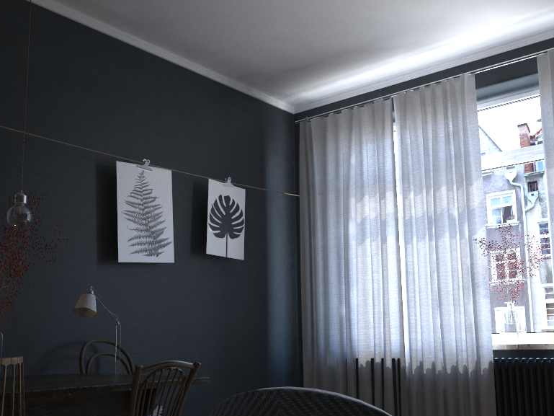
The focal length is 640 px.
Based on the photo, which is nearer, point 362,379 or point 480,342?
point 480,342

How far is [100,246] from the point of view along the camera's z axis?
4107 millimetres

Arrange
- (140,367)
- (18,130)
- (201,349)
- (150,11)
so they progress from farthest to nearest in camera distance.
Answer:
1. (201,349)
2. (150,11)
3. (18,130)
4. (140,367)

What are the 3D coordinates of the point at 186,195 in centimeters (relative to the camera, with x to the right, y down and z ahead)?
(-66, -9, 475)

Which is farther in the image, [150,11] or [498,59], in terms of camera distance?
[498,59]

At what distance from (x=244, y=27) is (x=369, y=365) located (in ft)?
8.68

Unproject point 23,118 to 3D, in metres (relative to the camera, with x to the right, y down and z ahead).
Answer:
(-1.49, -0.52, 3.83)

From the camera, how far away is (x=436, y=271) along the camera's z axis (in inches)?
179

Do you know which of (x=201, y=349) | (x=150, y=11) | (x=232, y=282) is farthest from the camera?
(x=232, y=282)

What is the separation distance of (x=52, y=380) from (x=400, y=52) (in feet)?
11.0

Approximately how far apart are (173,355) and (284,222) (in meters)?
1.68

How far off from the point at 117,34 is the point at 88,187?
1111 mm

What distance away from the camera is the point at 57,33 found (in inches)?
162

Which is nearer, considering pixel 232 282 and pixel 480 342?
pixel 480 342

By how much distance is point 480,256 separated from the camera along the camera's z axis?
4382 mm

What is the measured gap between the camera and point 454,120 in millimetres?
4641

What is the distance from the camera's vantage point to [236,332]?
4.94 m

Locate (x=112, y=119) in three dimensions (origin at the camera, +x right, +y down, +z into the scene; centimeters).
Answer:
(-110, -59, 434)

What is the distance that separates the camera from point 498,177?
4.80 meters

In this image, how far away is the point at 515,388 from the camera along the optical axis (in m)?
4.16

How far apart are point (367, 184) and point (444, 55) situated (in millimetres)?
1138

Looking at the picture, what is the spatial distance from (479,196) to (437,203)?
302mm

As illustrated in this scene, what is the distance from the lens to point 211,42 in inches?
183
